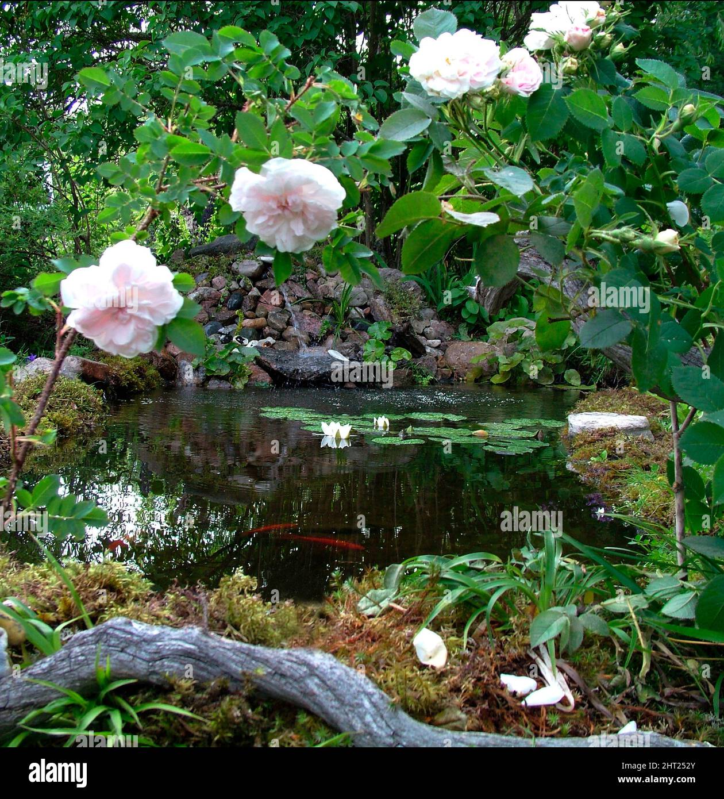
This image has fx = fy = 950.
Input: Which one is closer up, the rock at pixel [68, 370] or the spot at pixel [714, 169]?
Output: I'd say the spot at pixel [714, 169].
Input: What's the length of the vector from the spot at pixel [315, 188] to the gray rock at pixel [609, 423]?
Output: I get 1.9 m.
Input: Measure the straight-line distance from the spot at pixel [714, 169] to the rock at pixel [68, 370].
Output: ~2.9 m
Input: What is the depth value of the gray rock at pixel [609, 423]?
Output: Maybe 3.1 m.
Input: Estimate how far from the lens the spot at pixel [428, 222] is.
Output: Looks like 1.5 m.
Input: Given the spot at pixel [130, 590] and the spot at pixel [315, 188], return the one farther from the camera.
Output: Farther: the spot at pixel [130, 590]
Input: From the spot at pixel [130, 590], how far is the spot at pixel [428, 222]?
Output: Looks like 0.9 m.
